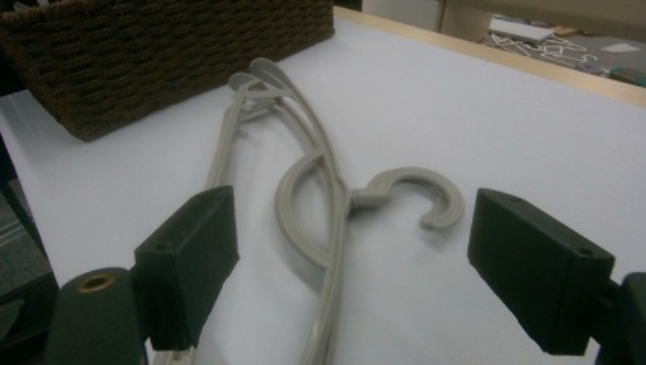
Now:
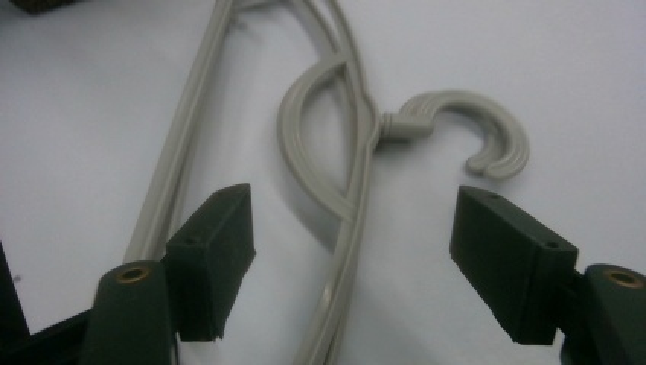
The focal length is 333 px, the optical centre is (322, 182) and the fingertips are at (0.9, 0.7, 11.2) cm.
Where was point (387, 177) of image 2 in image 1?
[361, 236]
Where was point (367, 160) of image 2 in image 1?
[342, 223]
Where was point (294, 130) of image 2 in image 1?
[287, 208]
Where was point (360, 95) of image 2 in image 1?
[334, 177]
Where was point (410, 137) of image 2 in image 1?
[375, 205]
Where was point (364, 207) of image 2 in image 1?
[342, 257]
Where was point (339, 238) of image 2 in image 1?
[324, 283]
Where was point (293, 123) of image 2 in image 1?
[286, 203]
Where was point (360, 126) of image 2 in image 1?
[336, 200]
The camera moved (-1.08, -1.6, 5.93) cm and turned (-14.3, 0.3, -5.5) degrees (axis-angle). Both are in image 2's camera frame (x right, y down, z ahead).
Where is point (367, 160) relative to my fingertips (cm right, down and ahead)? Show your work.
Match in image 1: (342, 223)
Lens distortion: small
Corrected for the turn = (342, 223) rotated by (14.3, -0.3, 5.5) degrees = (340, 141)
Parallax in x = 340 - 367 = -27 px
Pixels from centre = 340 - 322 = 18 px
Depth = (focal length * move right - pixels from centre * move ahead) / parallax = (333 * (-1.08) - 18 * 5.93) / (-27) = (-359.64 - 106.74) / (-27) = -466.38 / (-27) = 17.3 cm
Right of the camera = (x - centre x) * depth / focal length = (367 - 322) * 17.3 / 333 = 2.3 cm
Down from the camera = (y - centre y) * depth / focal length = (160 - 182) * 17.3 / 333 = -1.1 cm
From the fingertips = (right, down, depth) - fingertips = (2.3, -1.1, 17.3) - (0.9, 0.7, 11.2) = (1.4, -1.8, 6.1) cm
Between the fingers? no
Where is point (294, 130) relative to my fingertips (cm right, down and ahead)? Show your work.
Match in image 1: (287, 208)
Lens distortion: small, but the shift is too small to rely on once the turn is undone
Depth by eye ~ 19.3 cm
Right of the camera = (x - centre x) * depth / focal length = (294 - 322) * 19.3 / 333 = -1.6 cm
Down from the camera = (y - centre y) * depth / focal length = (130 - 182) * 19.3 / 333 = -3.0 cm
From the fingertips = (right, down, depth) - fingertips = (-1.6, -3.0, 19.3) - (0.9, 0.7, 11.2) = (-2.5, -3.7, 8.1) cm
Between the fingers? no
